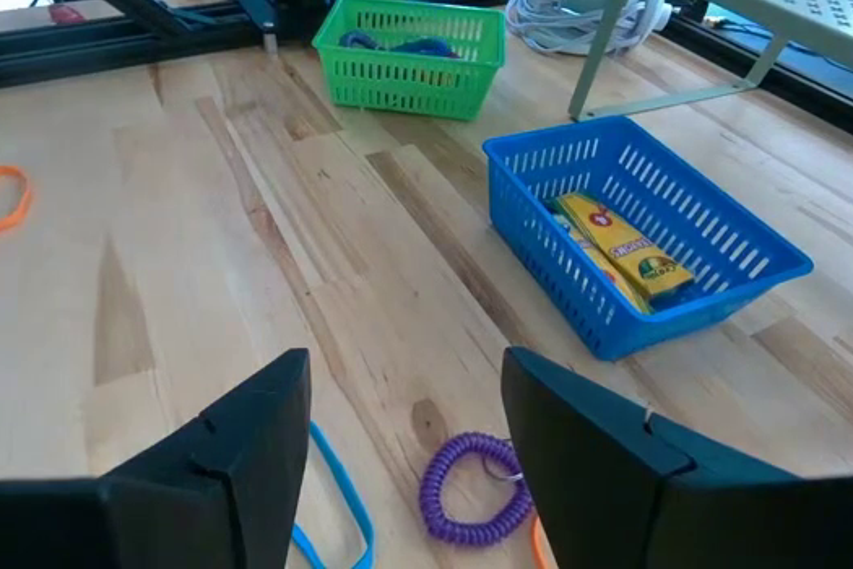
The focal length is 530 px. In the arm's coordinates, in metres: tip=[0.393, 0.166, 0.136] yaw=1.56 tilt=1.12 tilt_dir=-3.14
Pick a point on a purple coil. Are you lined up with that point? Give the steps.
Purple coil: at (462, 534)
Going straight down, the gripper lands at: (405, 565)
Offset right in the picture ≈ 0.023 m
Offset up in the picture ≈ 0.010 m
Picture right, in the arm's axes = (cos(yaw), sin(yaw)) = (cos(1.56), sin(1.56)) = (0.011, 1.000)
Picture up, in the arm's axes = (-sin(yaw), cos(yaw)) = (-1.000, 0.011)
Move = offset right × picture right + offset up × picture up = 0.023 × (0.011, 1.000) + 0.010 × (-1.000, 0.011) = (-0.010, 0.023) m
Target = tip + move = (0.393, 0.166) + (-0.010, 0.023) = (0.383, 0.189) m
Distance to move = √((-0.010)² + 0.023²) = 0.025 m
Lined up (within 0.02 m)? 0.025 ≥ 0.02, so no
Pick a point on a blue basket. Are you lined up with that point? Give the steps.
Blue basket: at (600, 156)
Going straight down, the gripper lands at: (405, 565)
Offset right in the picture ≈ 0.146 m
Offset up in the picture ≈ 0.249 m
Picture right, in the arm's axes = (cos(yaw), sin(yaw)) = (cos(1.56), sin(1.56)) = (0.011, 1.000)
Picture up, in the arm's axes = (-sin(yaw), cos(yaw)) = (-1.000, 0.011)
Move = offset right × picture right + offset up × picture up = 0.146 × (0.011, 1.000) + 0.249 × (-1.000, 0.011) = (-0.247, 0.149) m
Target = tip + move = (0.393, 0.166) + (-0.247, 0.149) = (0.146, 0.315) m
Distance to move = √((-0.247)² + 0.149²) = 0.288 m
Lined up (within 0.02 m)? 0.288 ≥ 0.02, so no
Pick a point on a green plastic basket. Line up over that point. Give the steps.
Green plastic basket: at (437, 86)
Going straight down, the gripper lands at: (405, 565)
Offset right in the picture ≈ 0.042 m
Offset up in the picture ≈ 0.345 m
Picture right, in the arm's axes = (cos(yaw), sin(yaw)) = (cos(1.56), sin(1.56)) = (0.011, 1.000)
Picture up, in the arm's axes = (-sin(yaw), cos(yaw)) = (-1.000, 0.011)
Move = offset right × picture right + offset up × picture up = 0.042 × (0.011, 1.000) + 0.345 × (-1.000, 0.011) = (-0.345, 0.046) m
Target = tip + move = (0.393, 0.166) + (-0.345, 0.046) = (0.048, 0.212) m
Distance to move = √((-0.345)² + 0.046²) = 0.348 m
Lined up before the move (within 0.02 m)? 0.348 ≥ 0.02, so no
